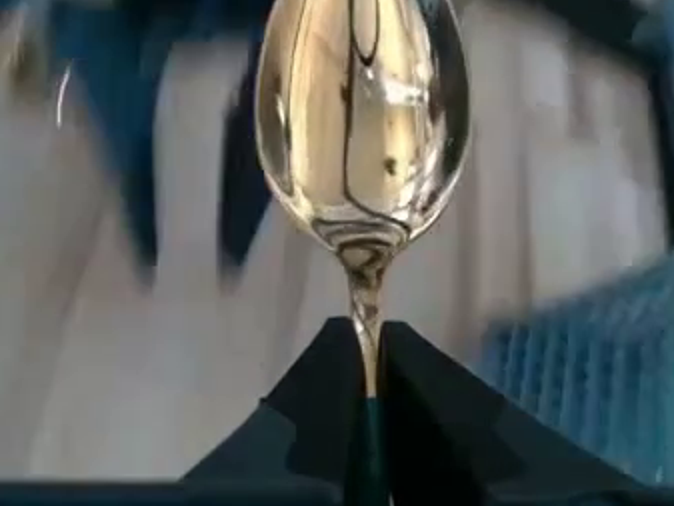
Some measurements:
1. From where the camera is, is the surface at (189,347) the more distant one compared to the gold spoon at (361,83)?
yep
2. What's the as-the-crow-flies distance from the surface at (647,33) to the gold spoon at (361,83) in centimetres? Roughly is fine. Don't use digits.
fifty-eight centimetres
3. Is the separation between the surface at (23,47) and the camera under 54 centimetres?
yep
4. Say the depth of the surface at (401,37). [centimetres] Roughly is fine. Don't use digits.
ten centimetres
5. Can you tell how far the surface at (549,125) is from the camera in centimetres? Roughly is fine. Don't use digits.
fifty centimetres
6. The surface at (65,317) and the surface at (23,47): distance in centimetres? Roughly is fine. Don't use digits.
fourteen centimetres
